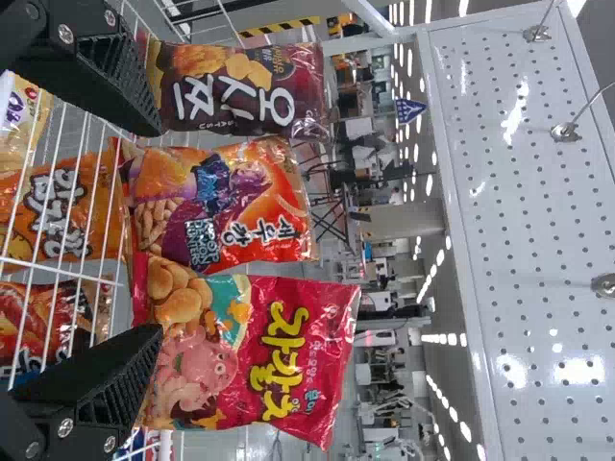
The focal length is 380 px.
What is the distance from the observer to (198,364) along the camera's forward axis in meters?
0.369

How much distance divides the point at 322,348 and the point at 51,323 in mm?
323

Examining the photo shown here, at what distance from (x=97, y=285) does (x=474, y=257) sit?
45.5 centimetres

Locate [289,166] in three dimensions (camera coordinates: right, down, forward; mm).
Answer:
(-28, -78, 477)

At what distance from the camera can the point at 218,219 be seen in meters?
0.414

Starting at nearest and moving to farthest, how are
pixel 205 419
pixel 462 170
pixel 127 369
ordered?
pixel 127 369
pixel 205 419
pixel 462 170

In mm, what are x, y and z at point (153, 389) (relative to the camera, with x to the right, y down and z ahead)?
(-153, 156, 362)

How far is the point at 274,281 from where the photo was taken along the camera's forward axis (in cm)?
41.2

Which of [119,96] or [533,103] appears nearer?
[119,96]

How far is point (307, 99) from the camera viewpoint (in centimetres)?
49.7

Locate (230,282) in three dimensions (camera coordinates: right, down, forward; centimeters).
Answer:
(-8.4, 5.6, 39.1)

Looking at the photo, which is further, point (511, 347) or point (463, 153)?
point (463, 153)

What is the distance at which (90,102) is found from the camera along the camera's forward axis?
12.7 centimetres

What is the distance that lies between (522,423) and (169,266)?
373mm

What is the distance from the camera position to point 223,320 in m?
0.383

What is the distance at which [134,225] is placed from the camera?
39.9 centimetres

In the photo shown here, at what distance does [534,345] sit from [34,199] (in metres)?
0.600

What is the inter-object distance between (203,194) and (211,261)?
0.243 feet

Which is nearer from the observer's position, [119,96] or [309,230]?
[119,96]

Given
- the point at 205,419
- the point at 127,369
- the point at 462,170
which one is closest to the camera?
the point at 127,369

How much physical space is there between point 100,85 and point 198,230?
0.299 metres

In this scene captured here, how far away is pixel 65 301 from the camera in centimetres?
45.7

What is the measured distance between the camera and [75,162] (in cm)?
50.7
